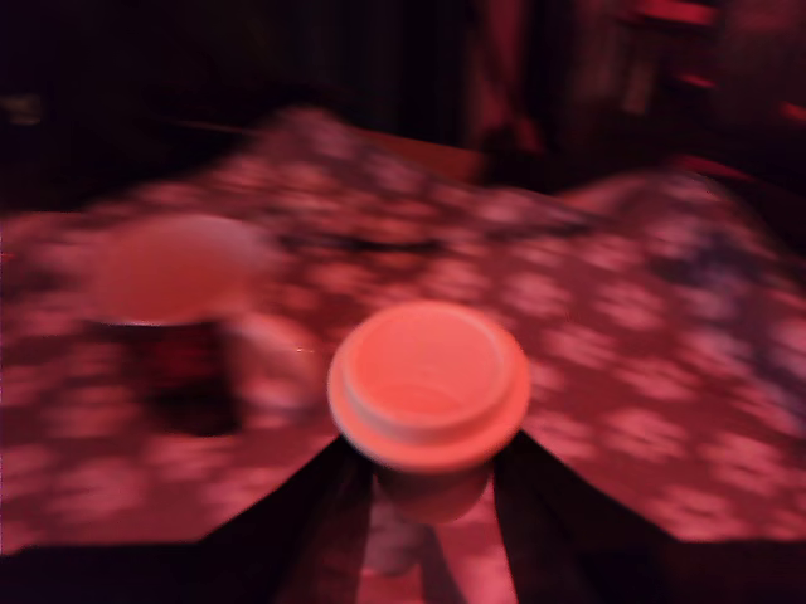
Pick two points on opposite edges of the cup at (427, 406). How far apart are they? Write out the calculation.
Physical span ≈ 3.4 cm
Opposite edges: (365, 453), (515, 341)
Span in pixels = √((515 − 365)² + (453 − 341)²) = 187 px
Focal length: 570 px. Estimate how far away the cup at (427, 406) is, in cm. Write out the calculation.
Distance = focal length × physical span / span in pixels = 570 × 3.4 / 187 = 10.4 cm
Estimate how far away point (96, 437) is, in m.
0.272
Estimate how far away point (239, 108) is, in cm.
48.0
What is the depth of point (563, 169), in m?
0.442
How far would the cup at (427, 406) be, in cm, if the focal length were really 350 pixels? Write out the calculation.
Distance = focal length × physical span / span in pixels = 350 × 3.4 / 187 = 6.4 cm
